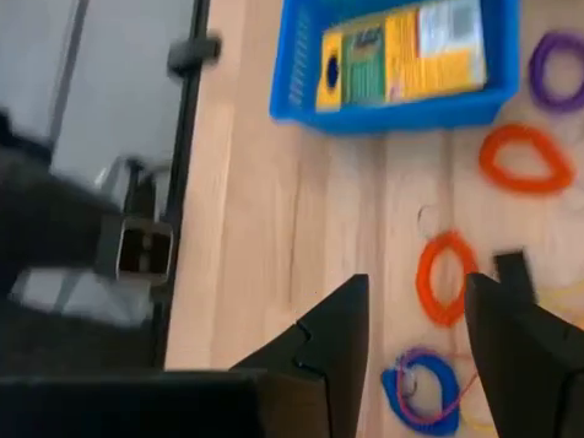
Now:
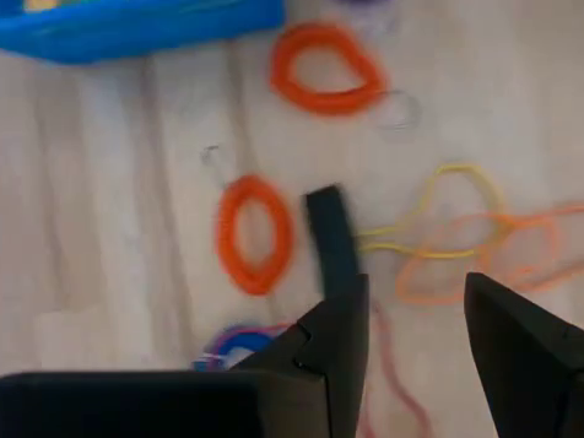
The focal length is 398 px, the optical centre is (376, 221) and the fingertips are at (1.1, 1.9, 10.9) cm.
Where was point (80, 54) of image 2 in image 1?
[336, 132]
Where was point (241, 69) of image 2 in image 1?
[454, 152]
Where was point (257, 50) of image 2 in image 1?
[468, 138]
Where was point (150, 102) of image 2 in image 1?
[379, 167]
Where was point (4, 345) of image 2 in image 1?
[239, 331]
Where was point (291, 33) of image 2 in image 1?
[499, 130]
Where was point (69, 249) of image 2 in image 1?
[301, 263]
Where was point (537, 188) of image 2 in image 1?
out of view
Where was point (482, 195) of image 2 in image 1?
out of view
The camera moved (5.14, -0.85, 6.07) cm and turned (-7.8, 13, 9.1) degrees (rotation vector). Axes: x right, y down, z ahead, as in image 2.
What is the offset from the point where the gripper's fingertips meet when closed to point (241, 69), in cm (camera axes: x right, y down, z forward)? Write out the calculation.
Match in image 1: (454, 152)
Lens distortion: small
Corrected for the turn = (454, 152) rotated by (7.8, -13, -9.1) degrees = (348, 91)
Shift in x = 348 - 241 = 107 px
Pixels from centre = 348 - 376 = -28 px
Depth = (focal length * move right - pixels from centre * move ahead) / shift = (398 * 5.14 - (-28) * 6.07) / 107 = (2045.72 - (-169.96)) / 107 = 2215.68 / 107 = 20.7 cm
Right of the camera = (x - centre x) * depth / focal length = (241 - 376) * 20.7 / 398 = -7.0 cm
Down from the camera = (y - centre y) * depth / focal length = (69 - 221) * 20.7 / 398 = -7.9 cm
From the fingertips = (right, down, depth) - fingertips = (-7.0, -7.9, 20.7) - (1.1, 1.9, 10.9) = (-8.1, -9.8, 9.8) cm
Between the fingers? no
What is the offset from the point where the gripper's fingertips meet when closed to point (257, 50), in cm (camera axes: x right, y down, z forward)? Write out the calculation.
Match in image 1: (468, 138)
Lens distortion: small
Corrected for the turn = (468, 138) rotated by (7.8, -13, -9.1) degrees = (359, 75)
Shift in x = 359 - 257 = 102 px
Pixels from centre = 359 - 376 = -17 px
Depth = (focal length * move right - pixels from centre * move ahead) / shift = (398 * 5.14 - (-17) * 6.07) / 102 = (2045.72 - (-103.19)) / 102 = 2148.91 / 102 = 21.1 cm
Right of the camera = (x - centre x) * depth / focal length = (257 - 376) * 21.1 / 398 = -6.3 cm
Down from the camera = (y - centre y) * depth / focal length = (50 - 221) * 21.1 / 398 = -9.1 cm
From the fingertips = (right, down, depth) - fingertips = (-6.3, -9.1, 21.1) - (1.1, 1.9, 10.9) = (-7.4, -11.0, 10.2) cm
Between the fingers? no
